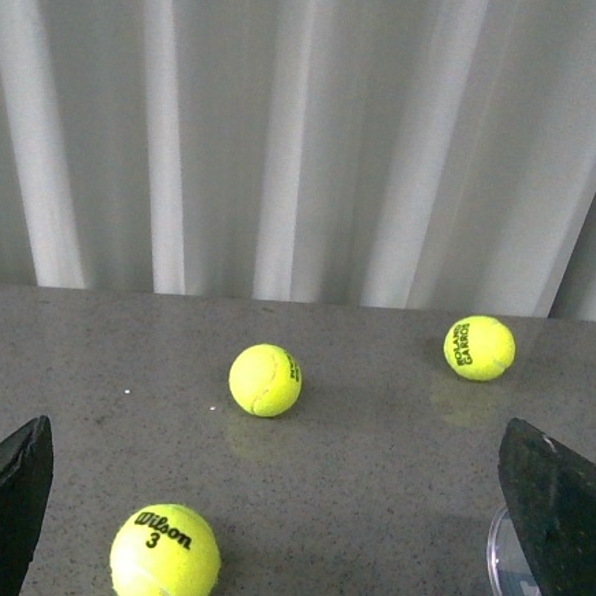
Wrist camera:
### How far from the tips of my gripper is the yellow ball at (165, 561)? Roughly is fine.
approximately 0.26 metres

